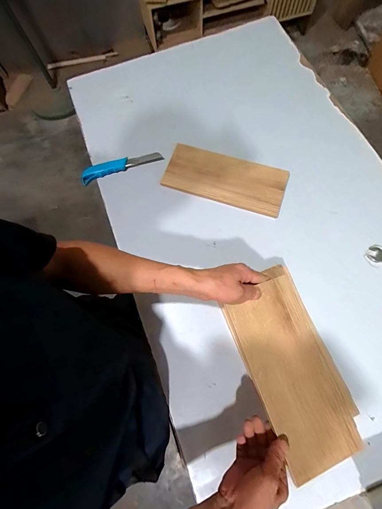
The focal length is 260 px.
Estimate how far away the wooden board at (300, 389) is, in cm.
44.7
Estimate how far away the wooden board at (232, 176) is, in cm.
65.4
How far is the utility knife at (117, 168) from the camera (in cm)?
67.4
